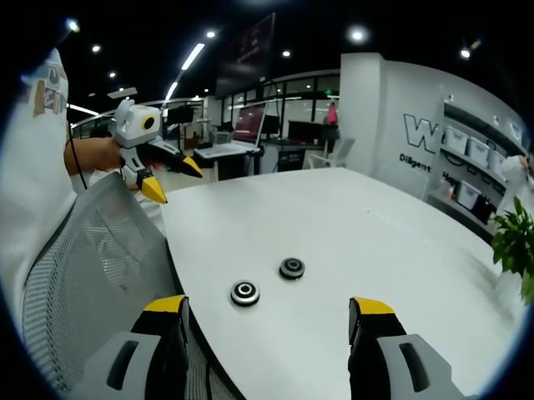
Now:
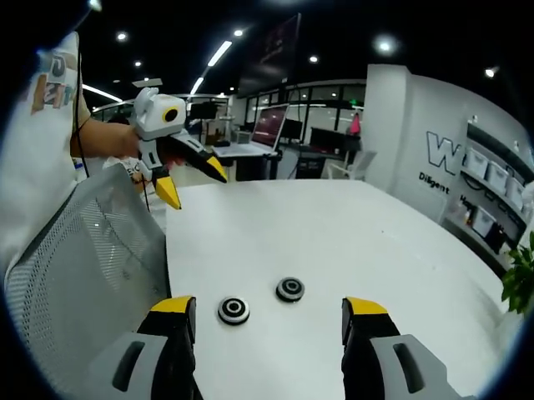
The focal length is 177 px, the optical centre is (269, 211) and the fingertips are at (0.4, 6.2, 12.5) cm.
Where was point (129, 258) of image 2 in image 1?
[134, 262]
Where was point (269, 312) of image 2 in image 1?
[276, 291]
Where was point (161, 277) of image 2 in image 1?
[168, 275]
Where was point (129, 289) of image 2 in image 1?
[140, 290]
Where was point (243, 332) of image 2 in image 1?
[255, 313]
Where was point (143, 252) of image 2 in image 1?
[146, 254]
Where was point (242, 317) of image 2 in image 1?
[253, 298]
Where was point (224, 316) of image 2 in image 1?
[236, 298]
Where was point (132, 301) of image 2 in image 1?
[144, 301]
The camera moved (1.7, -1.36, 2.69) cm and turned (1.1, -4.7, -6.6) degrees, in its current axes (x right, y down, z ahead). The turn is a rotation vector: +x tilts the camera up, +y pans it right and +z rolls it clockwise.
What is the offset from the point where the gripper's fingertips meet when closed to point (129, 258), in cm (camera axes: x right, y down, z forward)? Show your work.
In image 1: (134, 262)
Lens distortion: too large to triangulate
Depth by eye ≈ 20.8 cm
Right of the camera ≈ -22.0 cm
Down from the camera ≈ 7.4 cm
Offset = (right, down, depth) - fingertips = (-22.0, 7.4, 20.8) - (0.4, 6.2, 12.5) = (-22.4, 1.2, 8.3) cm
Between the fingers? no
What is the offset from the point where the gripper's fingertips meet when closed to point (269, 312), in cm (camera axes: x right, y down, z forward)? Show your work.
In image 1: (276, 291)
Lens distortion: too large to triangulate
Depth by eye ≈ 22.5 cm
Right of the camera ≈ 0.1 cm
Down from the camera ≈ 14.6 cm
Offset = (right, down, depth) - fingertips = (0.1, 14.6, 22.5) - (0.4, 6.2, 12.5) = (-0.3, 8.4, 10.0) cm
Between the fingers? no
